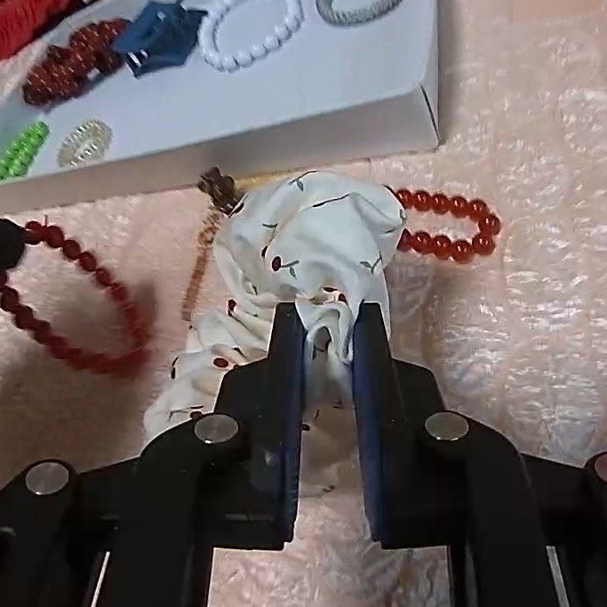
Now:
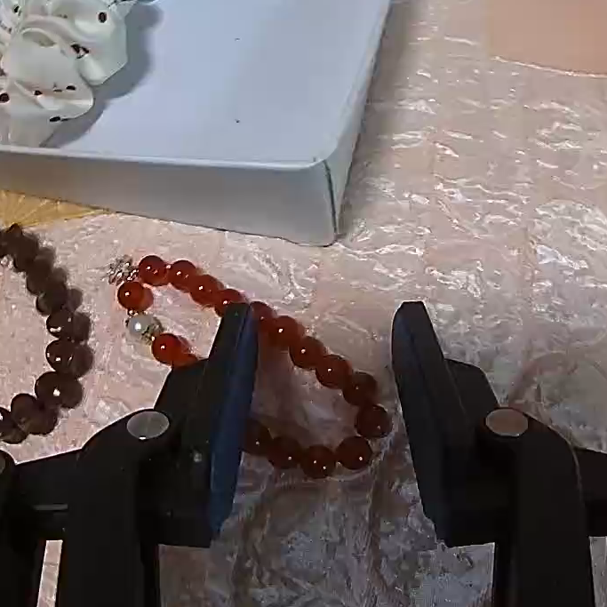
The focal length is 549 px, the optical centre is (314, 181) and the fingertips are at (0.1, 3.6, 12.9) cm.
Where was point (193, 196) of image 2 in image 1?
[340, 139]
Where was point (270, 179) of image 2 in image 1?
[388, 107]
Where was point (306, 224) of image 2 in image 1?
[419, 135]
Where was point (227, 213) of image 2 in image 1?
[366, 145]
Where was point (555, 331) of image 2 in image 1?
[583, 157]
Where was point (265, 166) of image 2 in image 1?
[382, 97]
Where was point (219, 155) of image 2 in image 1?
[350, 101]
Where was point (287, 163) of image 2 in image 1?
[396, 92]
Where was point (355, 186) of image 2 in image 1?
[444, 115]
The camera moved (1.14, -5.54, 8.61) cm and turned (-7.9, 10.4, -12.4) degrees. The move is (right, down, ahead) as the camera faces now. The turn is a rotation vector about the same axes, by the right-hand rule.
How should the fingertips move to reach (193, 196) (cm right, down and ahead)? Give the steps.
Match in image 1: (340, 139)
Lens distortion: small
With the camera's turn undone = (340, 139) rotated by (7.9, -10.4, 12.4) degrees = (257, 57)
Disparity in y = 57 - 196 = -139 px
Pixels from centre = 57 - 181 = -124 px
Depth = (focal length * move down - pixels from centre * move ahead) / disparity = (549 * (-5.54) - (-124) * 8.61) / (-139) = (-3041.46 - (-1067.64)) / (-139) = -1973.82 / (-139) = 14.2 cm
Right of the camera = (x - centre x) * depth / focal length = (193 - 314) * 14.2 / 549 = -3.1 cm
Down from the camera = (y - centre y) * depth / focal length = (196 - 181) * 14.2 / 549 = 0.4 cm
Offset = (right, down, depth) - fingertips = (-3.1, 0.4, 14.2) - (0.1, 3.6, 12.9) = (-3.2, -3.2, 1.3) cm
Between the fingers? no
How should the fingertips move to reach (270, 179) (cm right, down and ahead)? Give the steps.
Match in image 1: (388, 107)
Lens distortion: small
With the camera's turn undone = (388, 107) rotated by (7.9, -10.4, 12.4) degrees = (312, 37)
Disparity in y = 37 - 179 = -142 px
Pixels from centre = 37 - 181 = -144 px
Depth = (focal length * move down - pixels from centre * move ahead) / disparity = (549 * (-5.54) - (-144) * 8.61) / (-142) = (-3041.46 - (-1239.84)) / (-142) = -1801.62 / (-142) = 12.7 cm
Right of the camera = (x - centre x) * depth / focal length = (270 - 314) * 12.7 / 549 = -1.0 cm
Down from the camera = (y - centre y) * depth / focal length = (179 - 181) * 12.7 / 549 = 0.0 cm
Offset = (right, down, depth) - fingertips = (-1.0, 0.0, 12.7) - (0.1, 3.6, 12.9) = (-1.1, -3.6, -0.2) cm
Between the fingers? no
